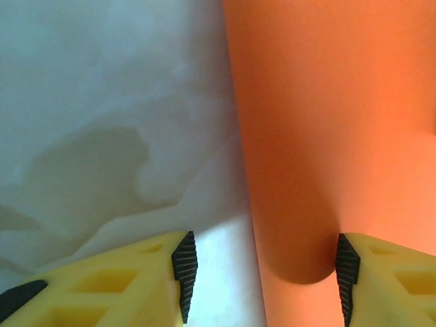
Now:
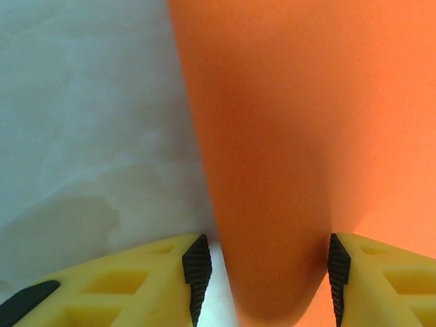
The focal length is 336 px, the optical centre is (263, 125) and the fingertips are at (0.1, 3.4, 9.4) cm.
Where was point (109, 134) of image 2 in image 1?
[146, 63]
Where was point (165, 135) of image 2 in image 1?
[198, 68]
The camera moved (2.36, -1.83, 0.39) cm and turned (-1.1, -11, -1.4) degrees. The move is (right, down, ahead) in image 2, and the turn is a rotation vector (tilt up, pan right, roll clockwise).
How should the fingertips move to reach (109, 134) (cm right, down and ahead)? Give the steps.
Same point in image 1: (146, 63)
Lens distortion: small
Without the rotation = (146, 63) rotated by (1.1, 11, 1.4) degrees = (216, 57)
Shift in x = 216 - 109 = 107 px
Pixels from centre = 216 - 263 = -47 px
Depth = (focal length * move right - pixels from centre * move ahead) / shift = (336 * 2.36 - (-47) * 0.39) / 107 = (792.96 - (-18.33)) / 107 = 811.29 / 107 = 7.6 cm
Right of the camera = (x - centre x) * depth / focal length = (109 - 263) * 7.6 / 336 = -3.5 cm
Down from the camera = (y - centre y) * depth / focal length = (134 - 125) * 7.6 / 336 = 0.2 cm
Offset = (right, down, depth) - fingertips = (-3.5, 0.2, 7.6) - (0.1, 3.4, 9.4) = (-3.6, -3.2, -1.8) cm
Is that point where the fingertips would close? no
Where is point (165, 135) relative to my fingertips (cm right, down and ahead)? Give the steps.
Same point in image 1: (198, 68)
Lens distortion: small
Without the rotation = (198, 68) rotated by (1.1, 11, 1.4) degrees = (265, 62)
Shift in x = 265 - 165 = 100 px
Pixels from centre = 265 - 263 = 2 px
Depth = (focal length * move right - pixels from centre * move ahead) / shift = (336 * 2.36 - 2 * 0.39) / 100 = (792.96 - 0.78) / 100 = 792.18 / 100 = 7.9 cm
Right of the camera = (x - centre x) * depth / focal length = (165 - 263) * 7.9 / 336 = -2.3 cm
Down from the camera = (y - centre y) * depth / focal length = (135 - 125) * 7.9 / 336 = 0.2 cm
Offset = (right, down, depth) - fingertips = (-2.3, 0.2, 7.9) - (0.1, 3.4, 9.4) = (-2.4, -3.2, -1.5) cm
Is that point where the fingertips would close? no
